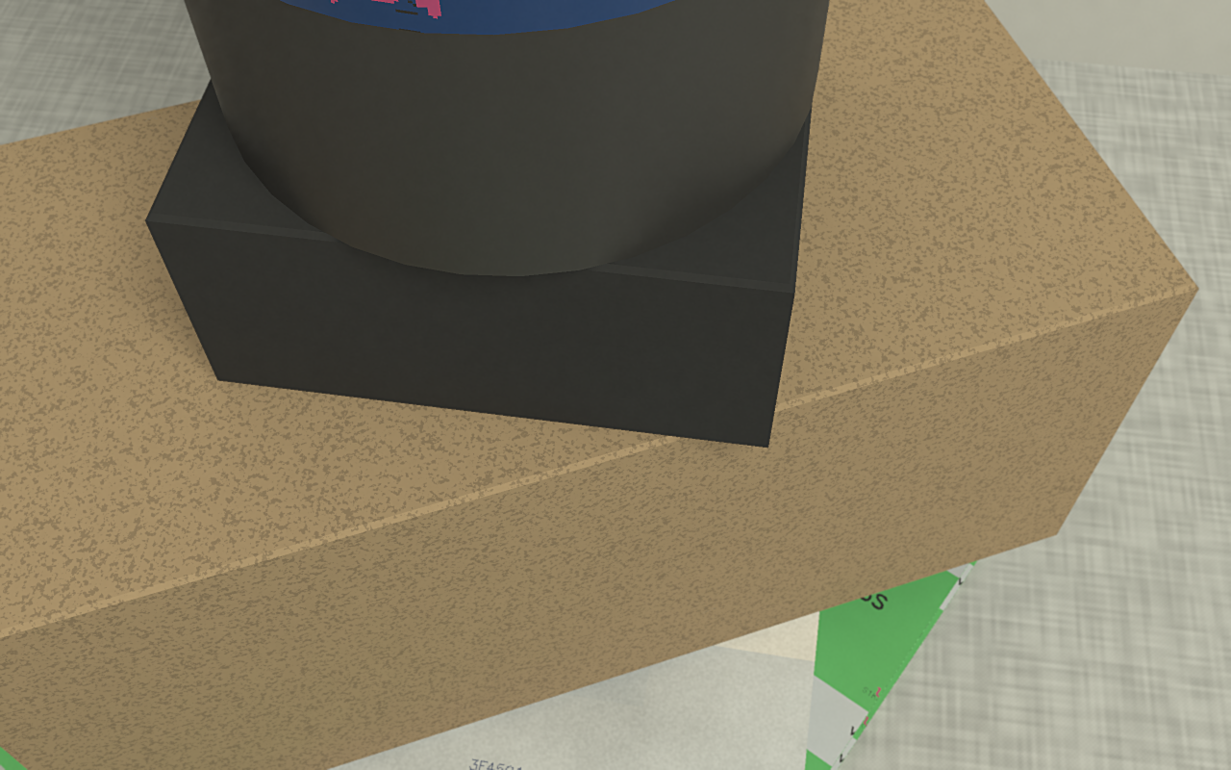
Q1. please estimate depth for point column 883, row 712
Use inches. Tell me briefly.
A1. Looks like 12.0 inches.

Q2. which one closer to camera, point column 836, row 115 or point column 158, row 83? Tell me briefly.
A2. Point column 836, row 115 is closest.

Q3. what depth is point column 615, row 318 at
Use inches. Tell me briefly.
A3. 7.1 inches, roughly.

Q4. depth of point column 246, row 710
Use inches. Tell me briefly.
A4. 9.1 inches from the camera.

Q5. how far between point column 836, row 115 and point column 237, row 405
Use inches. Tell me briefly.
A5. Looks like 4.7 inches.

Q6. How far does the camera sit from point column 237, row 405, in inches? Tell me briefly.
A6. Depth: 8.1 inches.

